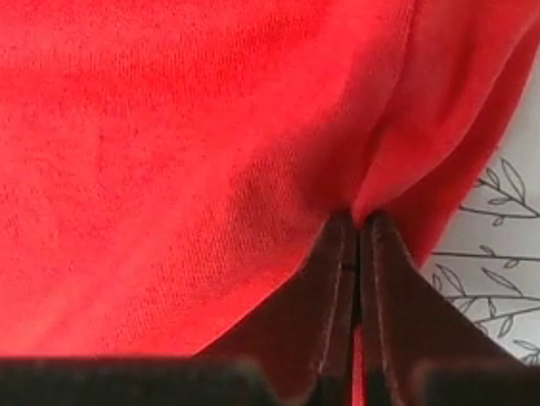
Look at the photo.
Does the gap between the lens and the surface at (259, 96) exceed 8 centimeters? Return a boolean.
True
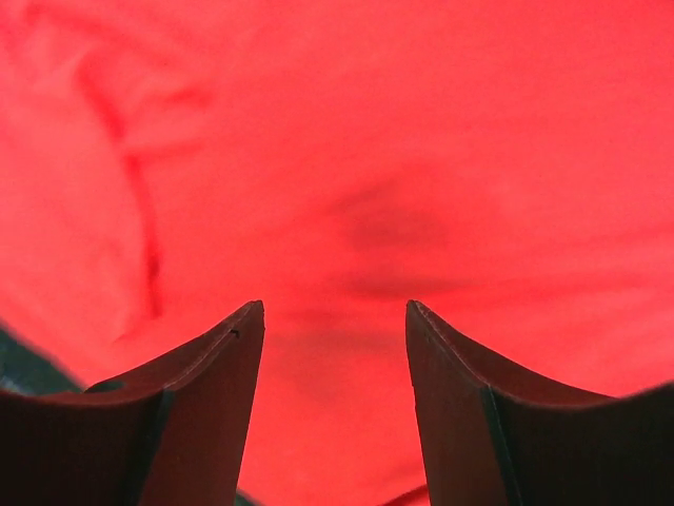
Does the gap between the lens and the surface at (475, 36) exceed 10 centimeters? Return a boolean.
True
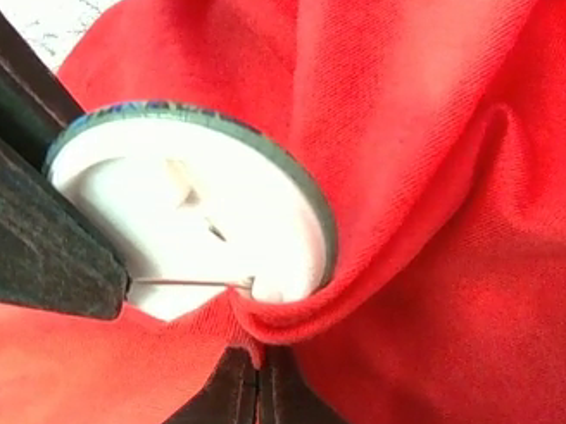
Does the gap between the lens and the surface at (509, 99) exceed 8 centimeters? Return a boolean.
True
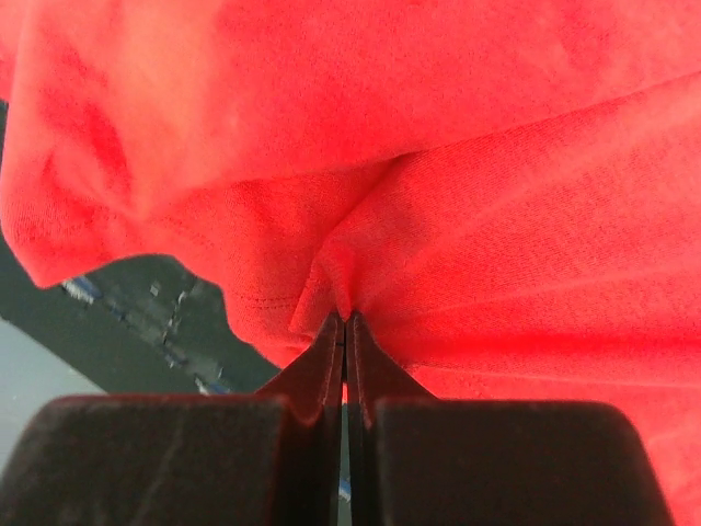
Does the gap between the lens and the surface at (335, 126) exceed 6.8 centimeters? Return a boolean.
True
